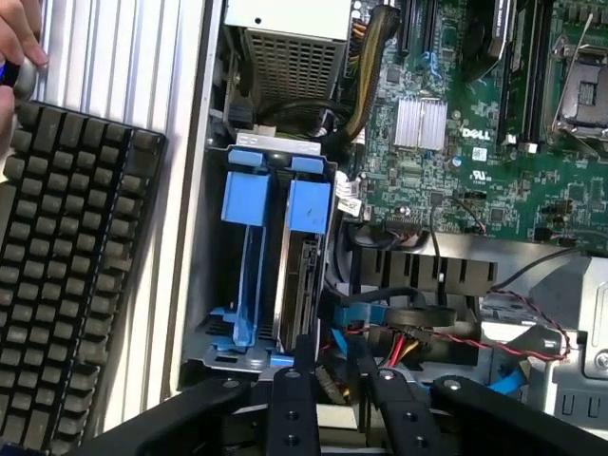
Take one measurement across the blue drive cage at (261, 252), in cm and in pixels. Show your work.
True span ≈ 12.1 cm
Endpoints: (246, 371), (274, 151)
Apparent span = √((274 - 246)² + (371 - 151)²) = 222 px
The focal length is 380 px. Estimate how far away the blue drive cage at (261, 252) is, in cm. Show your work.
Distance from the camera = focal length × true span / apparent span = 380 × 12.1 / 222 = 20.7 cm
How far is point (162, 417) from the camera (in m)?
0.086
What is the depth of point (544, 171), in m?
0.345
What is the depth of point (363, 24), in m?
0.306
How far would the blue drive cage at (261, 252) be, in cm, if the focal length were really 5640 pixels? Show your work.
Distance from the camera = focal length × true span / apparent span = 5640 × 12.1 / 222 = 307.4 cm
